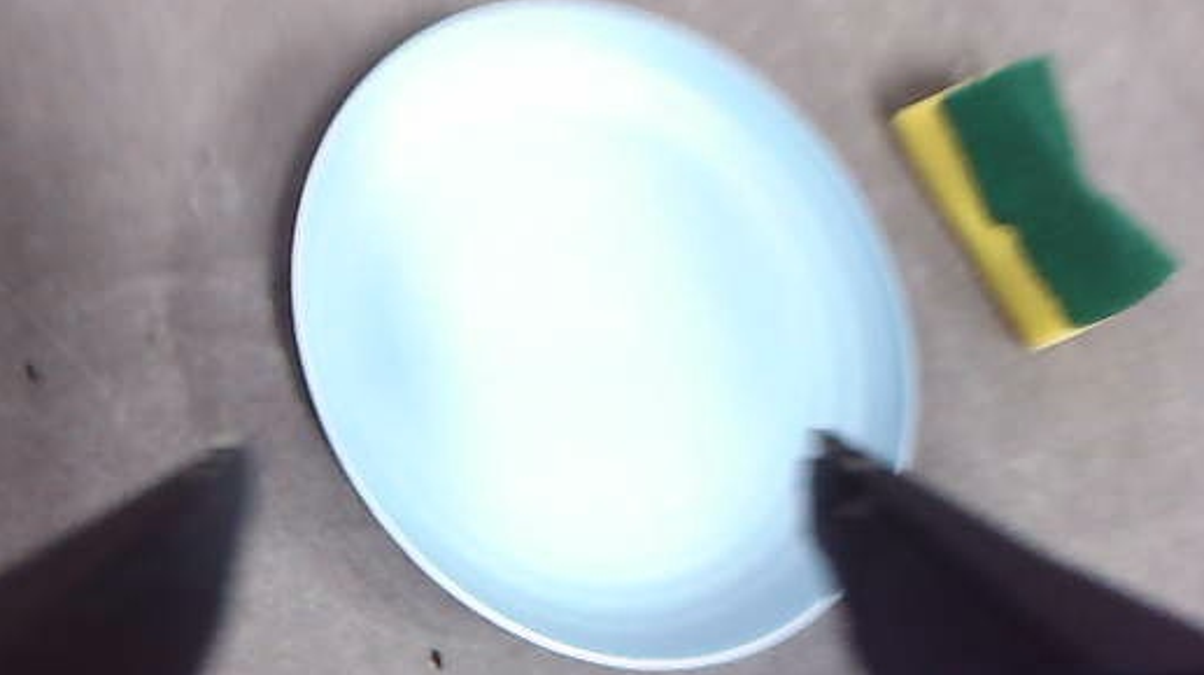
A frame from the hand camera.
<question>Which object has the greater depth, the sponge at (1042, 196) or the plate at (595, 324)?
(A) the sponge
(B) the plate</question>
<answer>(A)</answer>
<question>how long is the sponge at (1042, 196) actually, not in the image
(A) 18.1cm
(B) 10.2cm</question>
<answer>(B)</answer>
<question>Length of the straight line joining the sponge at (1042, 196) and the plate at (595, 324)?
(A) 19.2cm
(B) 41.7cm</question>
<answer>(A)</answer>
